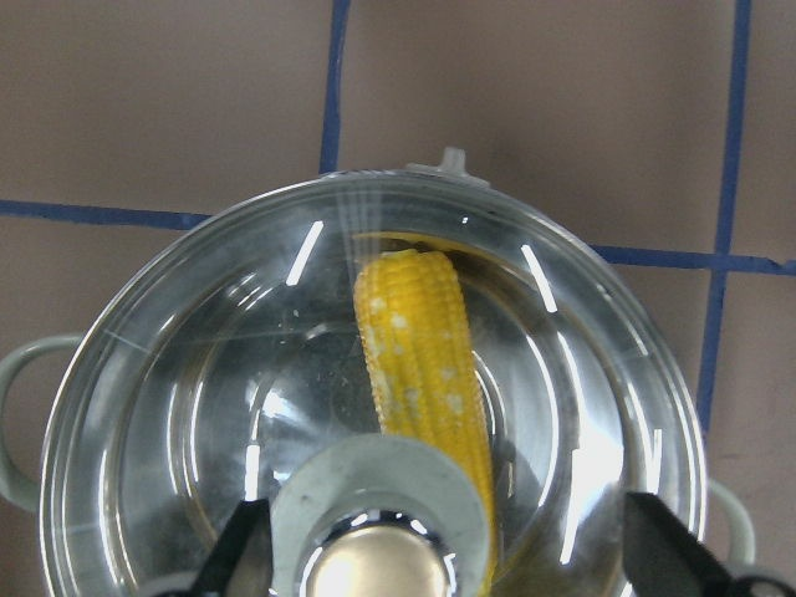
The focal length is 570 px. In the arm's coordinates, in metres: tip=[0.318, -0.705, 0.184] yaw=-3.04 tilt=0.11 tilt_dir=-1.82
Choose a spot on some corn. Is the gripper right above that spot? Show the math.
Corn: at (418, 336)
Going straight down, the gripper lands at: (439, 494)
Error right in the image: about -0.001 m
Error up in the image: about 0.043 m
Image right, in the arm's axes = (cos(yaw), sin(yaw)) = (cos(-3.04), sin(-3.04)) = (-0.995, -0.101)
Image up, in the arm's axes = (-sin(yaw), cos(yaw)) = (0.101, -0.995)
Move = error right * image right + error up * image up = -0.001 * (-0.995, -0.101) + 0.043 * (0.101, -0.995) = (0.005, -0.043) m
Target = tip + move = (0.318, -0.705) + (0.005, -0.043) = (0.323, -0.748) m
Length of the move = sqrt(0.005^2 + (-0.043)^2) = 0.043 m
Lined up (within 0.02 m)? 0.043 >= 0.02, so no
